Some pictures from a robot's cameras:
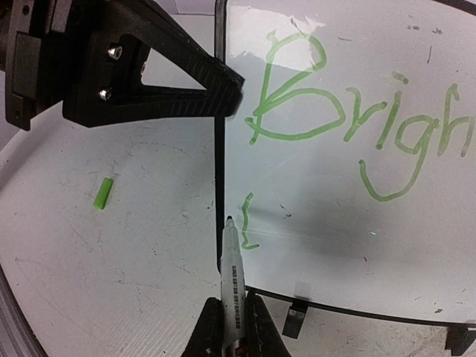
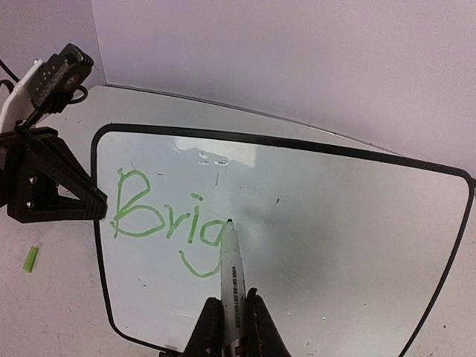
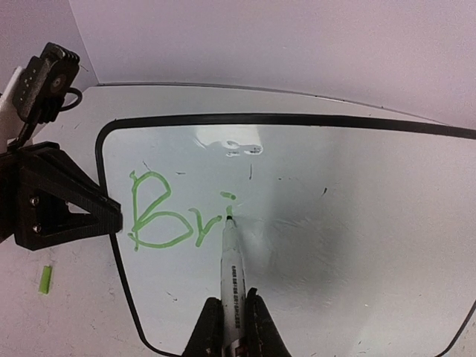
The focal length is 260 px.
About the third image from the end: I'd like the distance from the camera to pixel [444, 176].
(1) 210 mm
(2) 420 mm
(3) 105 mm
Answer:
(3) 105 mm
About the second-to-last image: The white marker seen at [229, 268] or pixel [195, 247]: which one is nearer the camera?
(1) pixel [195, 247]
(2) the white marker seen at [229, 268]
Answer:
(2) the white marker seen at [229, 268]
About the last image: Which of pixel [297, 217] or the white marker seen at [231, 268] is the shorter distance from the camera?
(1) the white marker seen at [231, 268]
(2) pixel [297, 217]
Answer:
(1) the white marker seen at [231, 268]
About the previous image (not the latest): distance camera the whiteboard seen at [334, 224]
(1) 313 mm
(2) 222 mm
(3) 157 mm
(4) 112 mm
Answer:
(3) 157 mm
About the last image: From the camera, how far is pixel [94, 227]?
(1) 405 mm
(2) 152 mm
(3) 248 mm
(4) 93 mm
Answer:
(2) 152 mm
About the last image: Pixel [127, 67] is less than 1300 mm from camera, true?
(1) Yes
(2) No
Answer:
(1) Yes
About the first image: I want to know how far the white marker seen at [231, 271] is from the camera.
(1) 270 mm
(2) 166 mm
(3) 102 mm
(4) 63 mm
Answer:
(3) 102 mm
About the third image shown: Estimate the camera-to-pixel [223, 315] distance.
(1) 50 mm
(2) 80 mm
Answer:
(2) 80 mm
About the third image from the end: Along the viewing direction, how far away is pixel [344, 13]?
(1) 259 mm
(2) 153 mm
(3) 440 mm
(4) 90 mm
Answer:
(4) 90 mm
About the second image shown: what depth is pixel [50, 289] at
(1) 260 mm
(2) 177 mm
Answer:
(1) 260 mm
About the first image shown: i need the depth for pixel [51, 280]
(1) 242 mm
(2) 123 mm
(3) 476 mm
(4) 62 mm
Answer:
(1) 242 mm
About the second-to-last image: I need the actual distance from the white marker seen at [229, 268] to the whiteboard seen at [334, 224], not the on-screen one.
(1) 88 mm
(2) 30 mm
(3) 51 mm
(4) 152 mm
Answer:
(1) 88 mm
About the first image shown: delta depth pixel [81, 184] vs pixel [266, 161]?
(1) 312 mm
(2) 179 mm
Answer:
(2) 179 mm
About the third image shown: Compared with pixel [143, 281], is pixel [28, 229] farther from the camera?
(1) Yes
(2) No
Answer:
(2) No
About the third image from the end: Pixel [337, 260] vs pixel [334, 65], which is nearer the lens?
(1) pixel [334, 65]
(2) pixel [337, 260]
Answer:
(1) pixel [334, 65]
